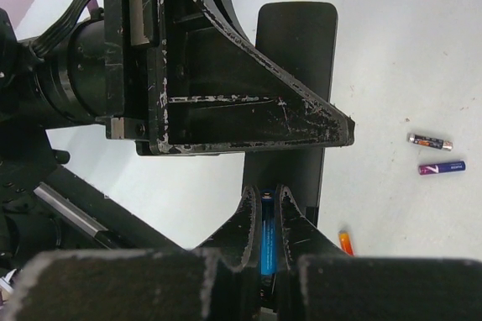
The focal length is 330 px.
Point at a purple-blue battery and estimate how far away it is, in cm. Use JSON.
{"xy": [454, 166], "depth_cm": 33.3}
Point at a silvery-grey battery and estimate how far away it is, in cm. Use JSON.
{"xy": [418, 139], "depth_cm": 34.6}
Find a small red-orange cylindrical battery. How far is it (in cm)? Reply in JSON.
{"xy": [344, 236], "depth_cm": 34.6}
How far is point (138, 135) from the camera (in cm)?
13.9
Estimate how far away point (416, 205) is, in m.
0.342
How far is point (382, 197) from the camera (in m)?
0.349
